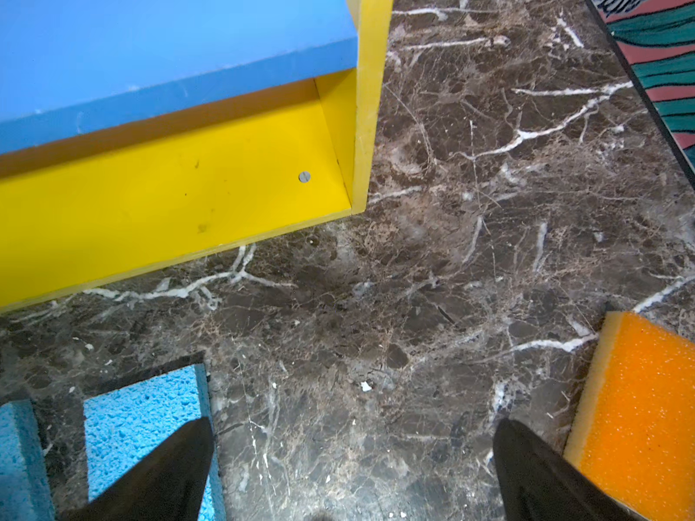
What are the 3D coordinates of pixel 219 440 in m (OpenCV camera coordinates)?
(-0.091, 0.119, 0.204)

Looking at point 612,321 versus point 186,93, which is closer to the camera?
point 186,93

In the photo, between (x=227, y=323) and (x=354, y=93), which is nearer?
(x=354, y=93)

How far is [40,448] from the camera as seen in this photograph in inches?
7.94

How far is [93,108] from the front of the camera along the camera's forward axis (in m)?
0.10

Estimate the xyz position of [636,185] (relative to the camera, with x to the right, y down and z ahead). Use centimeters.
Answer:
(25.1, -6.1, 25.3)

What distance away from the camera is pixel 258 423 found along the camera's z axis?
20.6 cm

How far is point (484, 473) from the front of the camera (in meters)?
0.20

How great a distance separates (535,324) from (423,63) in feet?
0.81

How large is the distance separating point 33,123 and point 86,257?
0.532ft

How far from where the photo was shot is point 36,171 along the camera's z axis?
9.63 inches

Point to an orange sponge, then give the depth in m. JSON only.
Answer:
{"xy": [646, 415], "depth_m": 0.187}

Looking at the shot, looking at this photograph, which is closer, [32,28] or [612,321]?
[32,28]

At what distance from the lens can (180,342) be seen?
221 mm

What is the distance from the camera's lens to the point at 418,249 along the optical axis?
9.39 inches

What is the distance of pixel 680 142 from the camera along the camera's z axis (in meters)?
0.32

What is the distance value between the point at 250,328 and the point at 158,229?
104 millimetres

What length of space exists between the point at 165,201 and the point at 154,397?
0.14 meters
